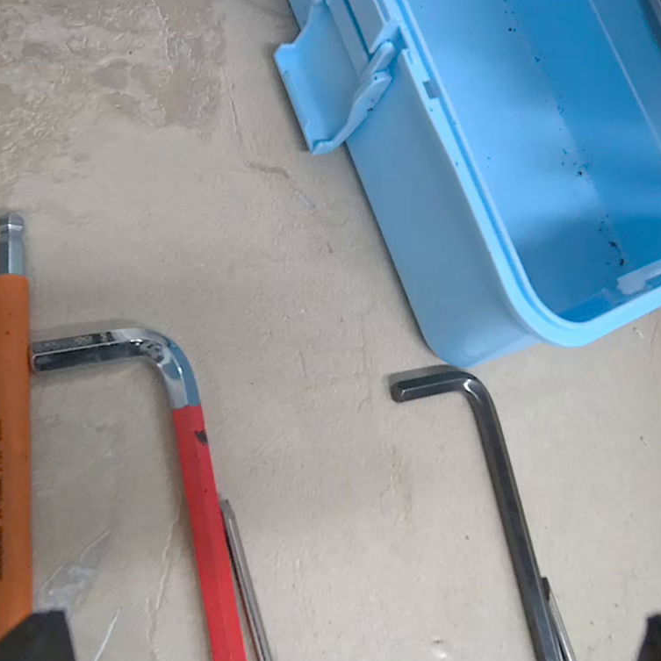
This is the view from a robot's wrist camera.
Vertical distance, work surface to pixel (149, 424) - 0.0 centimeters.
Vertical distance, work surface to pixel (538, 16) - 1.7 centimeters.
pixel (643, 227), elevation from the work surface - 2.1 centimeters.
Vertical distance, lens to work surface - 21.8 centimeters.
